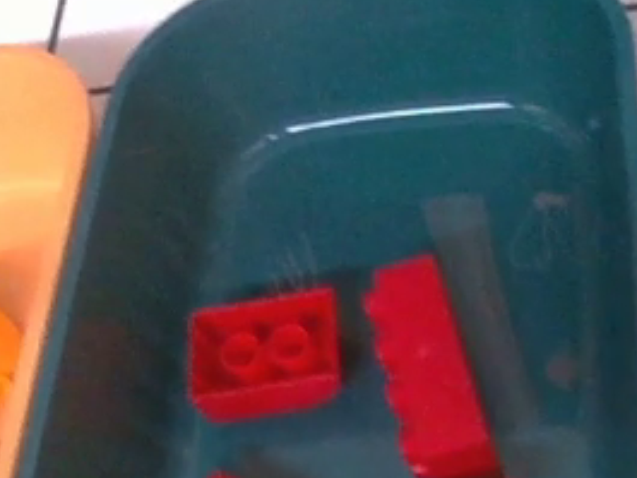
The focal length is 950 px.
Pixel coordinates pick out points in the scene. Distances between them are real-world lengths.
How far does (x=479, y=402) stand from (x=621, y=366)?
0.132 feet

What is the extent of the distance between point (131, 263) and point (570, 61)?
0.508 feet

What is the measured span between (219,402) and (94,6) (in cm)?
23.0

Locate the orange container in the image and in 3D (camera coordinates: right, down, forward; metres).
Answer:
(46, 157), at (-0.103, -0.030, 0.379)

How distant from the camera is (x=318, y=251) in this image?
337 mm

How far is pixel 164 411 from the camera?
310 millimetres

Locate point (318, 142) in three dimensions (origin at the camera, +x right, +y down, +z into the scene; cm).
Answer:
(0.1, -3.5, 36.2)

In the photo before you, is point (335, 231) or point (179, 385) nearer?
point (179, 385)

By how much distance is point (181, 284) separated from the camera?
0.33 m

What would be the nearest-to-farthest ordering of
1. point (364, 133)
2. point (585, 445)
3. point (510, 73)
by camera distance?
point (585, 445), point (510, 73), point (364, 133)

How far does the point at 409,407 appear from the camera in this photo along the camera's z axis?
0.27 metres

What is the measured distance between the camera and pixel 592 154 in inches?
12.59

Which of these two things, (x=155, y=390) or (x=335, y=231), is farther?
(x=335, y=231)

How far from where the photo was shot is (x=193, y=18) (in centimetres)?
32.8

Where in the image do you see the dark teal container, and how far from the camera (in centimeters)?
(635, 373), 22.3 centimeters

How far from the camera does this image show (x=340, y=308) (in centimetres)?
32.2

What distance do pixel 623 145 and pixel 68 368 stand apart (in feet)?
0.54

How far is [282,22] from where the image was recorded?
13.12 inches

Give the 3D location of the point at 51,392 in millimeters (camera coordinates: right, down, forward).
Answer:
(-72, 42, 261)
